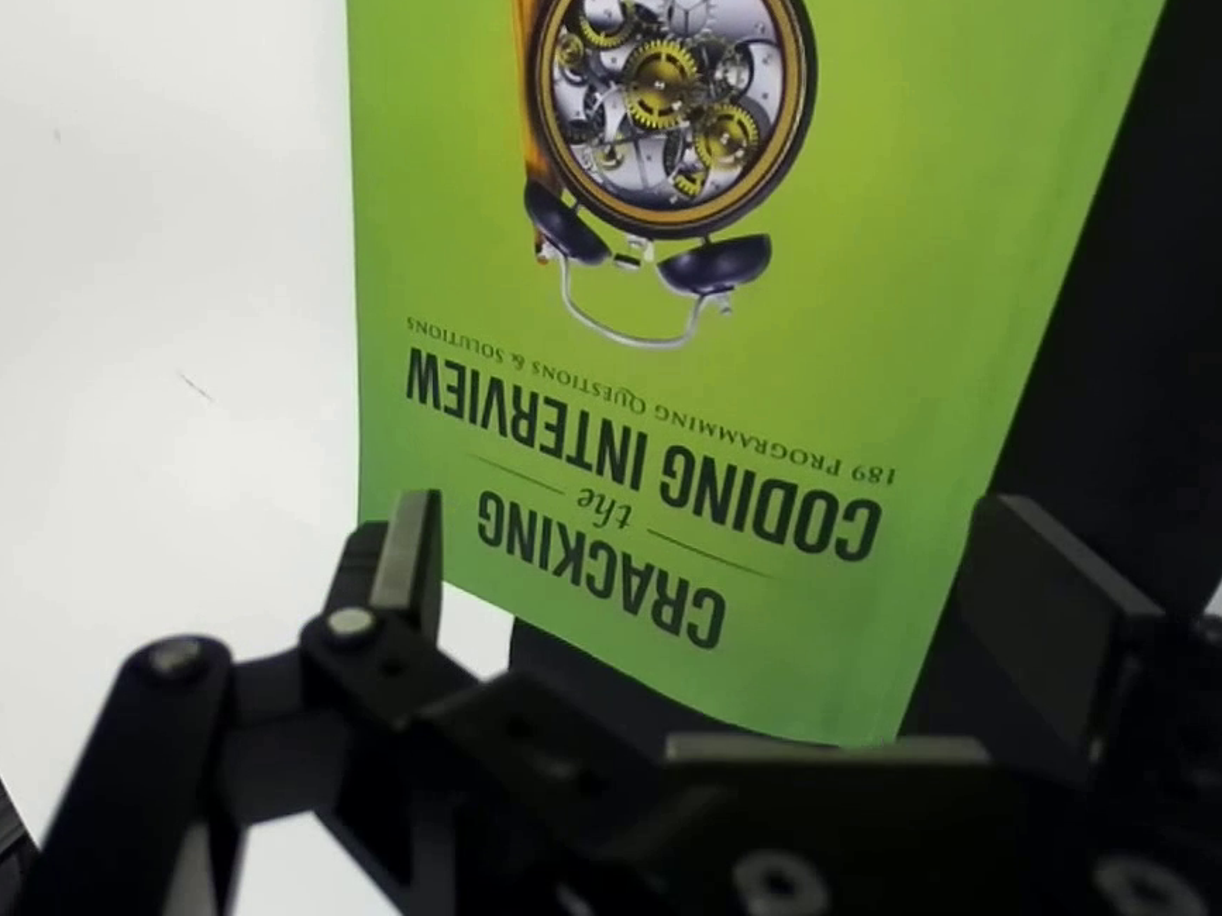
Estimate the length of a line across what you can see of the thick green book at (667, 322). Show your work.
True size: about 17.7 cm
Opposite edges: (358, 322), (1045, 322)
Size in pixels = 1045 - 358 = 687 px
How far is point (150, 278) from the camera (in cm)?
39.5
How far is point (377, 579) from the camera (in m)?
0.127
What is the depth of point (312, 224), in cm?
34.2
